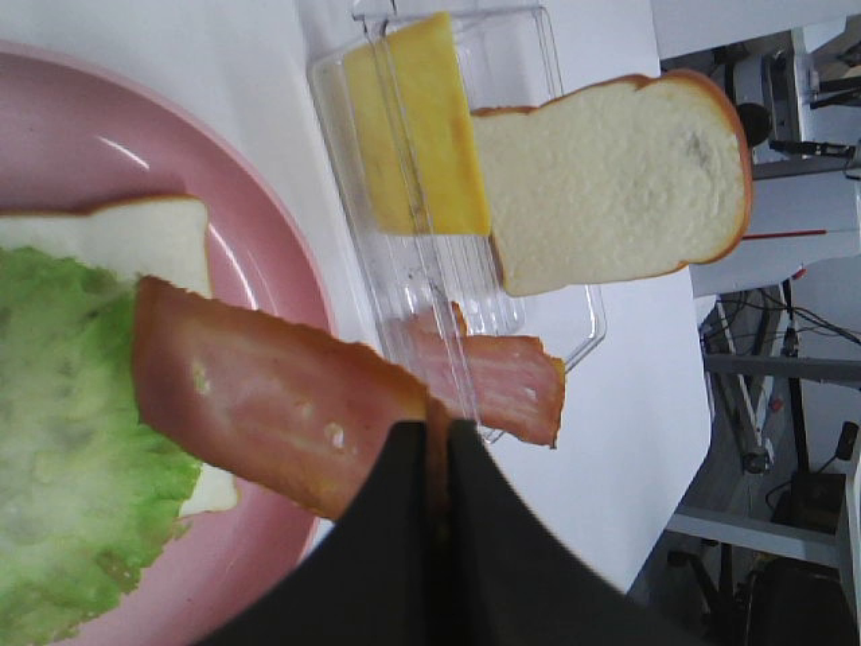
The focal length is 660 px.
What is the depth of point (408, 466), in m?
0.097
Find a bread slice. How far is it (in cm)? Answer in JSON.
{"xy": [616, 181], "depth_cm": 33.2}
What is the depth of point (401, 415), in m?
0.139
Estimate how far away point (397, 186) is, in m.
0.275
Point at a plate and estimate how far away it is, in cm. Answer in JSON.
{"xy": [88, 137], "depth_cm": 20.5}
